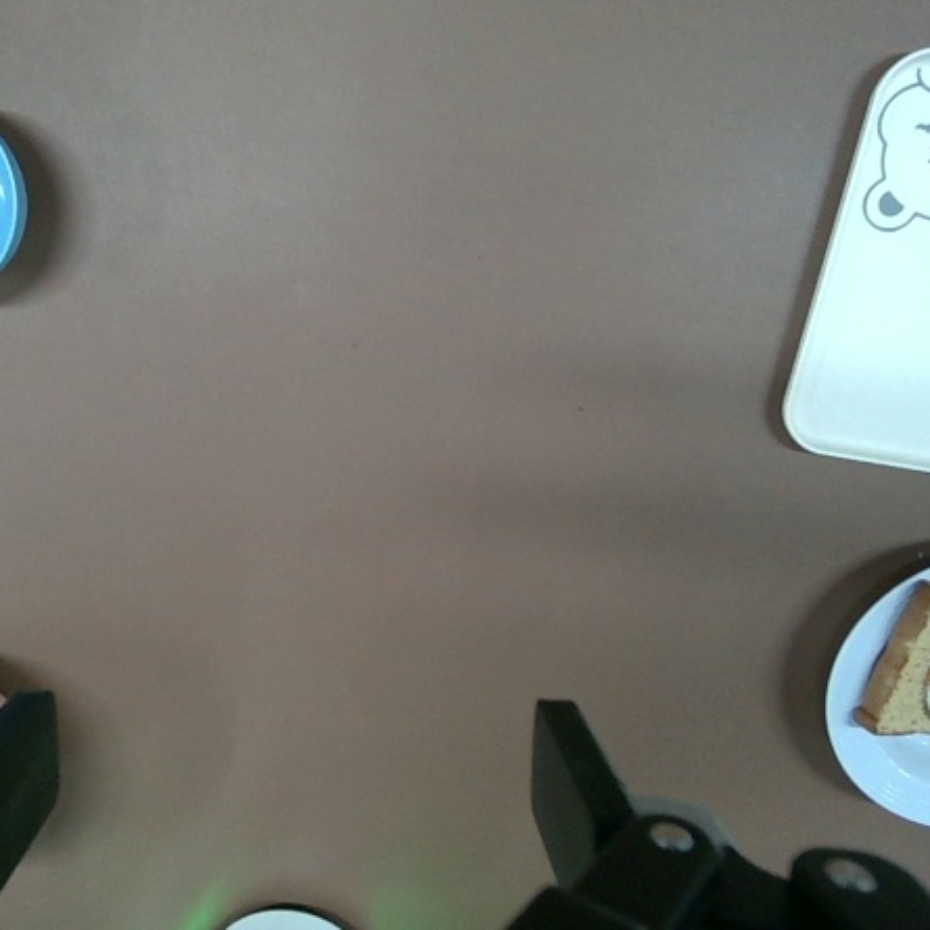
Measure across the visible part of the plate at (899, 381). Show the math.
Physical span: about 26.6 cm
Edges: (896, 63), (896, 465)
Span in the image = 465 - 63 = 402 px
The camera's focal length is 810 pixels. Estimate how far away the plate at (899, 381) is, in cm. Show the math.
Distance from the camera = focal length * physical span / span in the image = 810 * 26.6 / 402 = 53.6 cm
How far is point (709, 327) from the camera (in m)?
0.560
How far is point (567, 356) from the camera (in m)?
0.572
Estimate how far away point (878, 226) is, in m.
0.536
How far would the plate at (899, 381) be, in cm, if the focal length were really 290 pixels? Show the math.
Distance from the camera = focal length * physical span / span in the image = 290 * 26.6 / 402 = 19.2 cm
